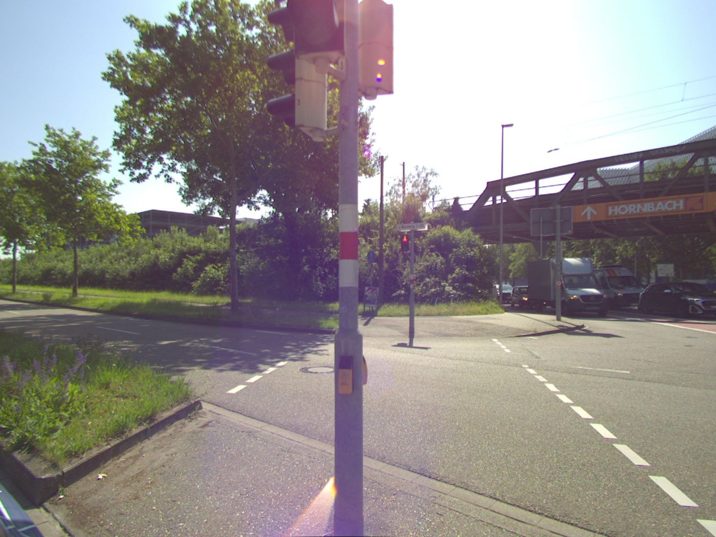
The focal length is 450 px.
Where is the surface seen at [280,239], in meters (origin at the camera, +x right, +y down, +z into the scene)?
(-5.41, -1.99, 31.12)

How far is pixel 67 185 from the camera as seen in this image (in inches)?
1098

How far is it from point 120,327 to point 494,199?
24607 mm

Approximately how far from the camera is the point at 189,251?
45.7 m

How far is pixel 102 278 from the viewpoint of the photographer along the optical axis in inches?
2068

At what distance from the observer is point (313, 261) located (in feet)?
104

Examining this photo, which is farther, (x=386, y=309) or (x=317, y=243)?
(x=317, y=243)

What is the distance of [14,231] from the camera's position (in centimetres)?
3589

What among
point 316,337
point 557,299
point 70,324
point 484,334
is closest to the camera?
point 316,337

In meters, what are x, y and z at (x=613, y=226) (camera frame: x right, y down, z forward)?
(15.02, -2.39, 26.70)

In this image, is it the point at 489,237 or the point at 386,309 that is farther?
the point at 489,237

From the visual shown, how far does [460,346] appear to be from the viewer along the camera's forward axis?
12.8 metres

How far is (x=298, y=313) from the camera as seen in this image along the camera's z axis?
24.1m

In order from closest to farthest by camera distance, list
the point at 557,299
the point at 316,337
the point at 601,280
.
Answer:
1. the point at 316,337
2. the point at 557,299
3. the point at 601,280

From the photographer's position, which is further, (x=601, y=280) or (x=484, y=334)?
(x=601, y=280)

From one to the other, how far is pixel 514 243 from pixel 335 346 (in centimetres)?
3140

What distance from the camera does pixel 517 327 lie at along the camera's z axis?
1709 cm

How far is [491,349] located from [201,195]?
75.5 feet

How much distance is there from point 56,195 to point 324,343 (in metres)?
27.6

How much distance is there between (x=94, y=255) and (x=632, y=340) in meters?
72.7

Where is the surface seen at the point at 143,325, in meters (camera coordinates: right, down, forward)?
(-9.04, 2.34, 18.54)

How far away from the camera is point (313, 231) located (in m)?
32.5

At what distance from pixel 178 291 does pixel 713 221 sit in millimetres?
39969
